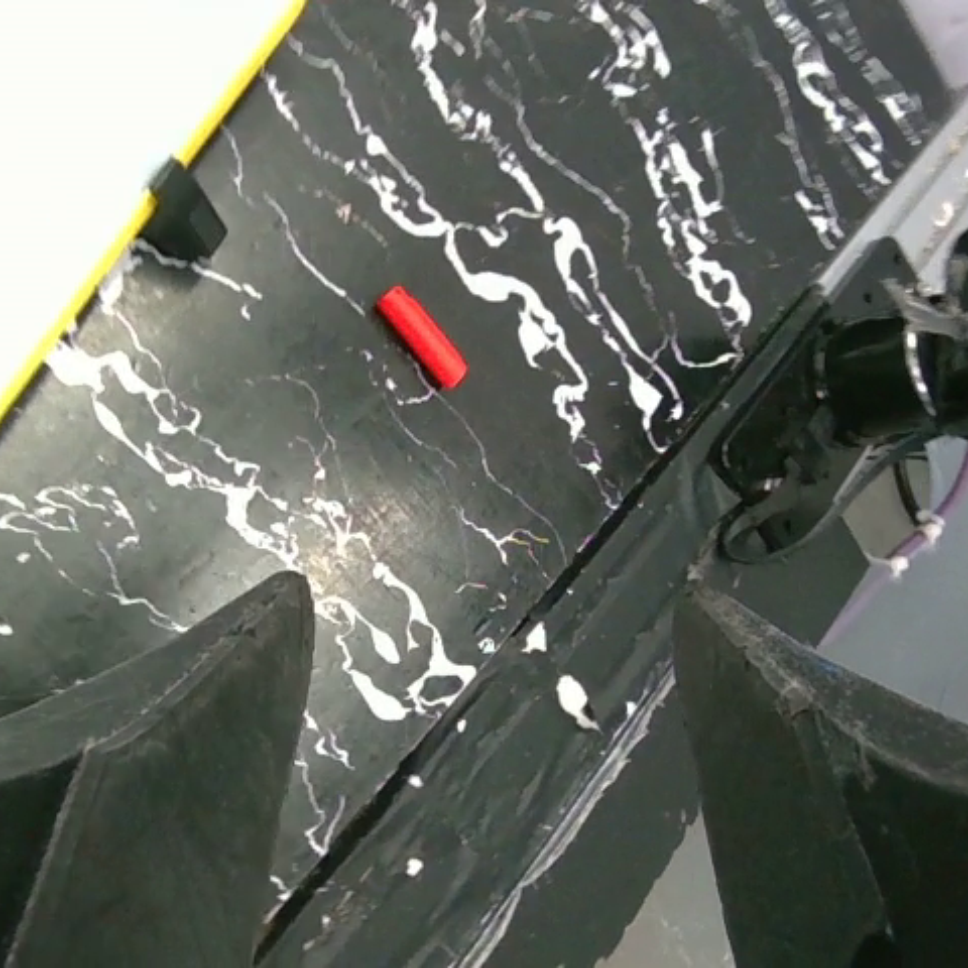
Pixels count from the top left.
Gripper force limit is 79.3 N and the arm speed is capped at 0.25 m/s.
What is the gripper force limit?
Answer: The gripper force limit is 79.3 N.
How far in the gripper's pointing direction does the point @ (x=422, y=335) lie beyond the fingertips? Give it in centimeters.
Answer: 17.2 cm.
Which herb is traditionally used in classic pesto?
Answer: Basil
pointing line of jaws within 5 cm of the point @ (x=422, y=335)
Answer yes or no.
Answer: No.
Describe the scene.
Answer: A small red cylinder lies on a black surface with white marble-like veins. A white panel with a yellow edge and a black clip-like piece sits at the upper left. Two dark gripper fingers reach in from the bottom, and black equipment with cables is at the right.
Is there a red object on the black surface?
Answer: Yes, a red cylinder is lying on it.
